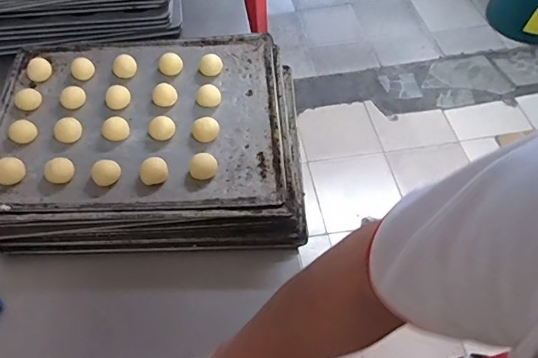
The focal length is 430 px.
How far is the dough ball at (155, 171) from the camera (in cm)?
60.4
